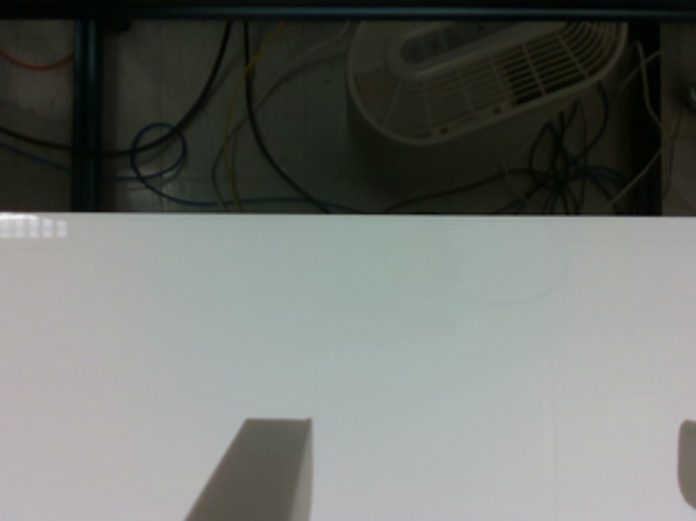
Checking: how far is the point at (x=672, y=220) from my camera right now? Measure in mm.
about 455 mm
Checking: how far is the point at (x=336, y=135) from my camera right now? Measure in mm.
about 1427 mm
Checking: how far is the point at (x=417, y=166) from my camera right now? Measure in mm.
about 1137 mm
